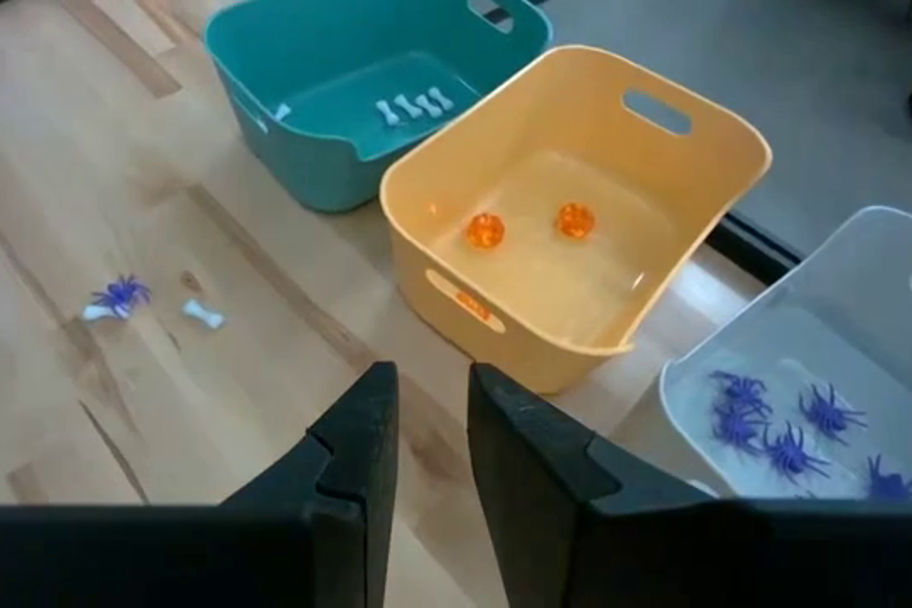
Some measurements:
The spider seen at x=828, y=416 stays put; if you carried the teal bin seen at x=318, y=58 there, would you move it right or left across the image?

right

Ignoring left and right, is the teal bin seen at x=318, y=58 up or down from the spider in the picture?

up

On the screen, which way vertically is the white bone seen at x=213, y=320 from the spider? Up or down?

up

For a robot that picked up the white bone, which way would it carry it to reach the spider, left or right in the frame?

right

